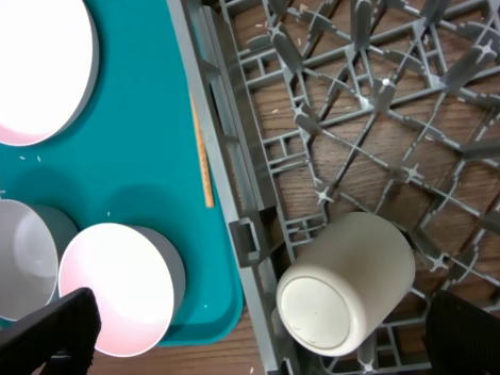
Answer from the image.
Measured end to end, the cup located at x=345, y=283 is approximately 9.6 cm.
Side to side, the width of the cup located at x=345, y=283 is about 5.7 cm.
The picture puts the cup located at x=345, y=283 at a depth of 18.2 cm.
